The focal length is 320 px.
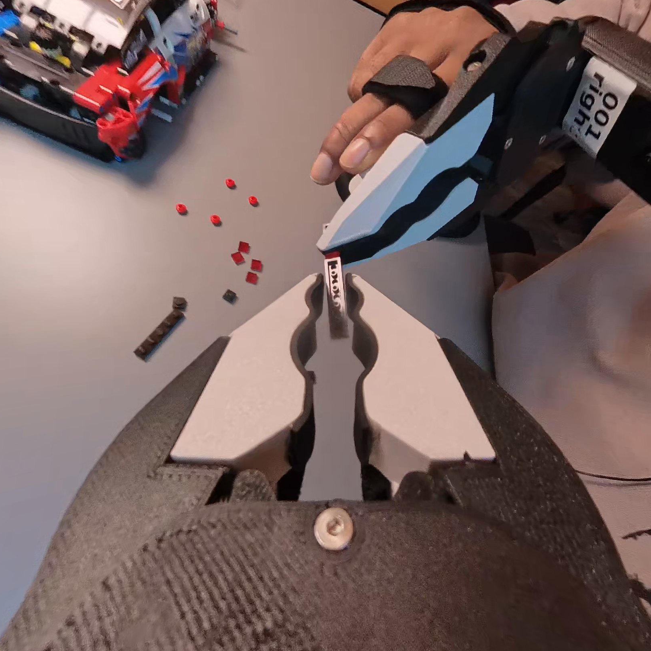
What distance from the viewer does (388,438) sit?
69mm

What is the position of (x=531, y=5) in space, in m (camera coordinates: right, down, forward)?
(0.156, -0.242, 0.225)

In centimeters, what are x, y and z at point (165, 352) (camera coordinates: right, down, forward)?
(-11.1, 1.8, 23.2)

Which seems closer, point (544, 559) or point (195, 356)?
point (544, 559)

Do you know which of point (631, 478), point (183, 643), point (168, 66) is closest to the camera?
point (183, 643)

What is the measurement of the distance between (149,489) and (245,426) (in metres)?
0.020

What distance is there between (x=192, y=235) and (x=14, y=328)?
12.7cm

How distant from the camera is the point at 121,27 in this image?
22.8cm

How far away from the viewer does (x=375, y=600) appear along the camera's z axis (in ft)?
0.148

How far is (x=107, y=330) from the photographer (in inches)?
8.82

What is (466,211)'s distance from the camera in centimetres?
19.2

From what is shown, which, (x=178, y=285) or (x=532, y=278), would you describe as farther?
(x=532, y=278)

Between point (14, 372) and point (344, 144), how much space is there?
0.232 metres

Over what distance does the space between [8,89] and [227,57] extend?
20.4 cm

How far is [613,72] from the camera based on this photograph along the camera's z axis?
14.0 cm

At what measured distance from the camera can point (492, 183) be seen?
0.185m

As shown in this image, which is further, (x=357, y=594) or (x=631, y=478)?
(x=631, y=478)

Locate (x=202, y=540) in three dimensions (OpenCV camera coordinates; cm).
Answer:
(-1.8, 3.2, 5.1)

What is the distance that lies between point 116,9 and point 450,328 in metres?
0.374

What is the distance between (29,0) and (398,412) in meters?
0.353

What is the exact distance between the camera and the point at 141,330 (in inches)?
9.09

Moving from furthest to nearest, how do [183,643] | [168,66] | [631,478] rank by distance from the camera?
[168,66], [631,478], [183,643]

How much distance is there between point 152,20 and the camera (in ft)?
0.808
